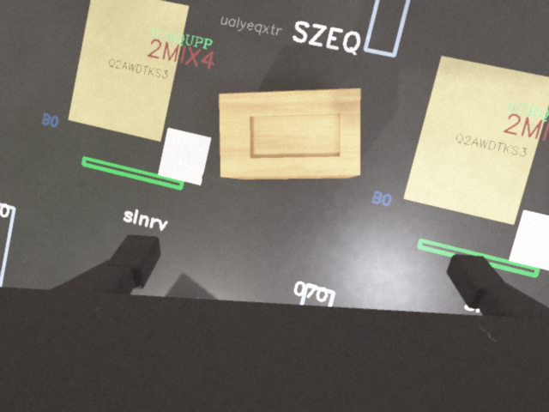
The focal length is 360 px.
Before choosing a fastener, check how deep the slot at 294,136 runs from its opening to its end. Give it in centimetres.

0.4 centimeters

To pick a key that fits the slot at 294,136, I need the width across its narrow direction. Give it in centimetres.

2.4 centimeters

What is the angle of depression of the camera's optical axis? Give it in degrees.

83 degrees

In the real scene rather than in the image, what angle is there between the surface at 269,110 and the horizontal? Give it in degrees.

0 degrees

